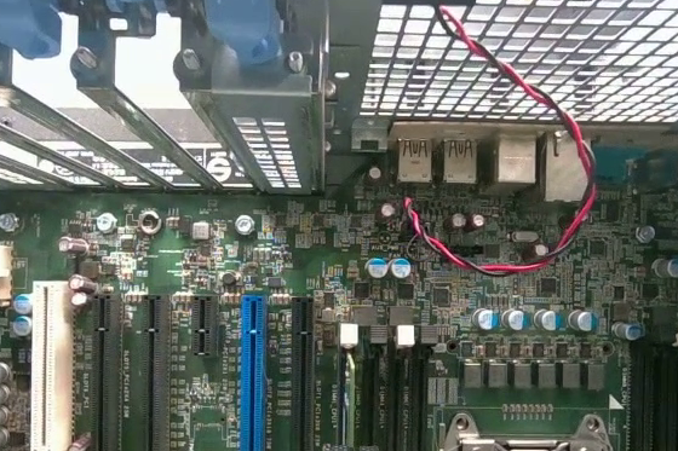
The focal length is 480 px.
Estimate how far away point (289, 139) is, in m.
0.123
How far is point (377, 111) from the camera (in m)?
0.160
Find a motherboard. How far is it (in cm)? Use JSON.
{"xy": [253, 334], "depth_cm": 19.4}
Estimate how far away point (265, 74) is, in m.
0.092
